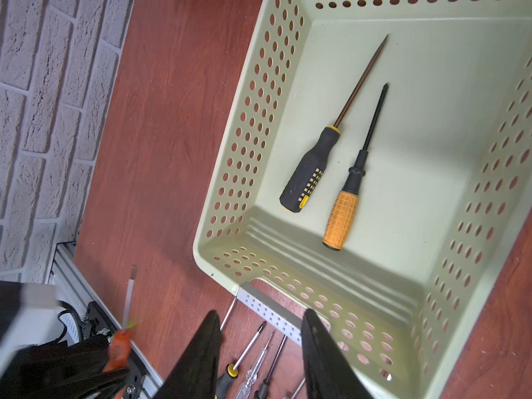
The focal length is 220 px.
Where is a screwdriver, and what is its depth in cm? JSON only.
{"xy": [305, 178], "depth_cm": 23.7}
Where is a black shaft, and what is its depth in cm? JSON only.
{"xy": [385, 89], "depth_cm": 21.9}
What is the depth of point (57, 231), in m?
0.567
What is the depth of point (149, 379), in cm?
38.1
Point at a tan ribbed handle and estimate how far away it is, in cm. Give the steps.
Pixel: (343, 212)
Endpoints: (331, 248), (349, 193)
Apparent span = sqrt((349 - 331)^2 + (248 - 193)^2) = 58 px
Actual span ≈ 5.4 cm
Distance = focal length * actual span / apparent span = 220 * 5.4 / 58 = 20.5 cm
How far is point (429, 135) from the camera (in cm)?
20.3
